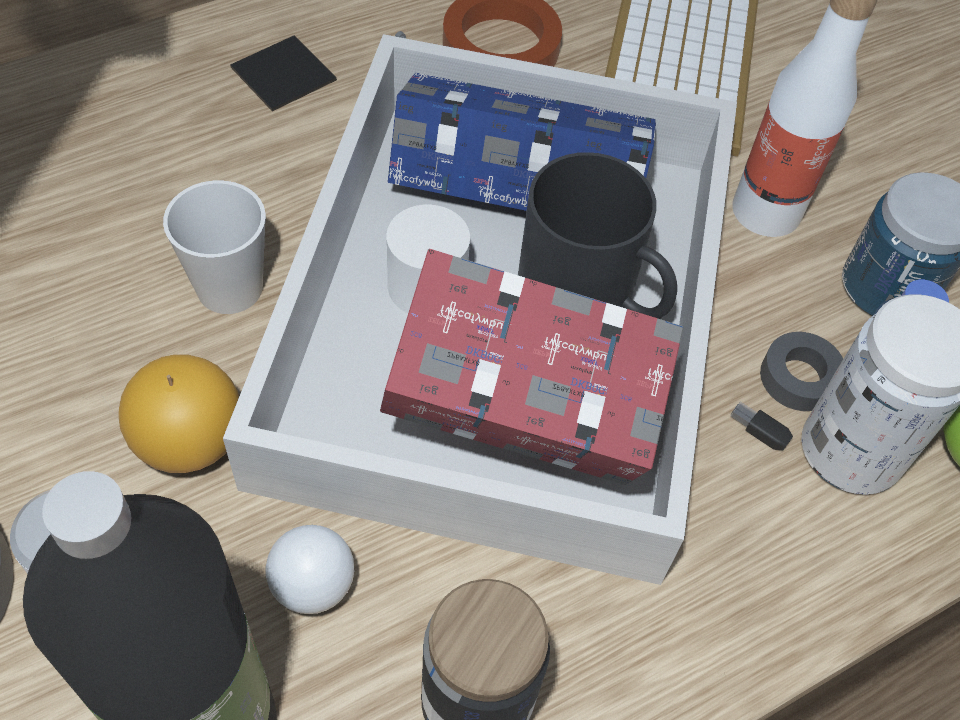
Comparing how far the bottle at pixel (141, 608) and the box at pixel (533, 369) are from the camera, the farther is the box.
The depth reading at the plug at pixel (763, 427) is 81.1 centimetres.
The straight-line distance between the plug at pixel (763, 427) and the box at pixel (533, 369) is 21.9 centimetres.
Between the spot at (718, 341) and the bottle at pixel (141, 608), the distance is 53.9 centimetres.
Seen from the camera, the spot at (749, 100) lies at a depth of 101.9 centimetres.
